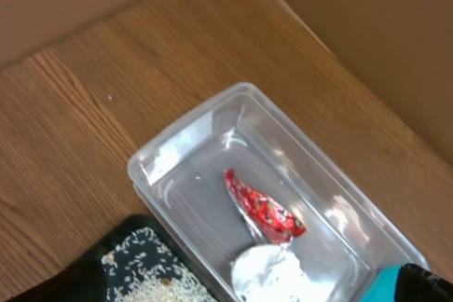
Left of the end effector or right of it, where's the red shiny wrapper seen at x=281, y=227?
right
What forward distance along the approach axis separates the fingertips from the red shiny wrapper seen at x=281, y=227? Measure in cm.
25.5
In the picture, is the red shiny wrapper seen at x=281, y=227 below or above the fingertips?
above
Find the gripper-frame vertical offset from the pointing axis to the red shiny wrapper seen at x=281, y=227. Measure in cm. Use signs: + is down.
17.5
